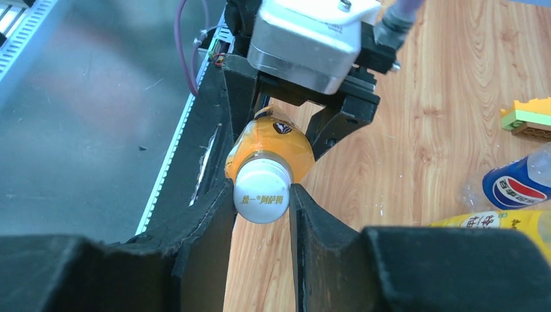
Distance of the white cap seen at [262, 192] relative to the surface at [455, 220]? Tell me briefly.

Straight line: 12.5 inches.

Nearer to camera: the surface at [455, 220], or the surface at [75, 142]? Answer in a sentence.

The closer one is the surface at [455, 220].

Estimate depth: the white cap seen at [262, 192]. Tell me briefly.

Depth: 5.7 inches.

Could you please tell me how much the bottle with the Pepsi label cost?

I'm sorry, but I can't tell its price from the photo.

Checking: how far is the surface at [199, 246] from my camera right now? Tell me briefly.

Somewhere near 3.3 inches.

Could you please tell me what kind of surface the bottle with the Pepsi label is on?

A wood-grain surface

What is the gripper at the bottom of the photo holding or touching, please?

An orange bottle's white cap

